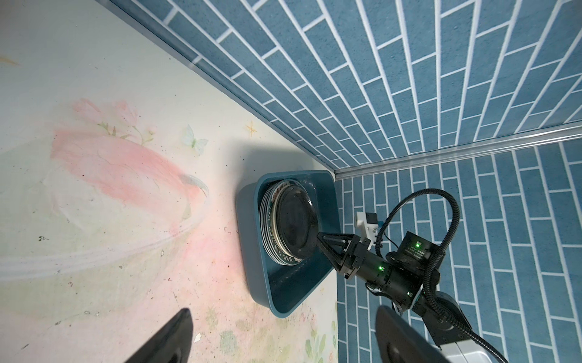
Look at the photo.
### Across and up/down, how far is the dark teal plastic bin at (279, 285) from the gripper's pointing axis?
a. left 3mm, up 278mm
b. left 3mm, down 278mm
b.

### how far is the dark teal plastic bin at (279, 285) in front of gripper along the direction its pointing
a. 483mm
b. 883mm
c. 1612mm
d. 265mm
d.

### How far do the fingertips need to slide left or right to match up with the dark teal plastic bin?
Left 3mm.

